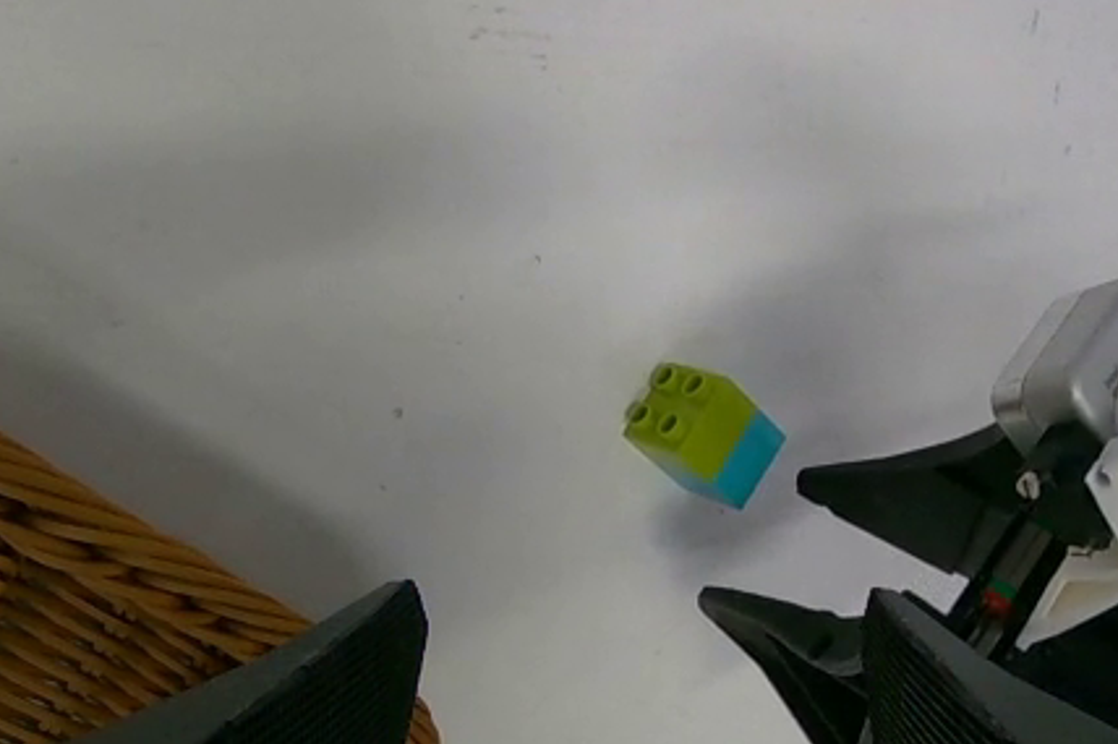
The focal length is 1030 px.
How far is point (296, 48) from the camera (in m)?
0.258
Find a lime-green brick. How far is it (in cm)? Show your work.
Location: (690, 418)
Opposite edges: (660, 462), (717, 374)
Size in the image = sqrt((717 - 660)^2 + (462 - 374)^2) = 105 px
Actual size: about 3.5 cm
Depth = focal length * actual size / size in the image = 1030 * 3.5 / 105 = 34.3 cm
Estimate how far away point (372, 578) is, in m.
0.308
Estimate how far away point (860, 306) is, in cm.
41.7
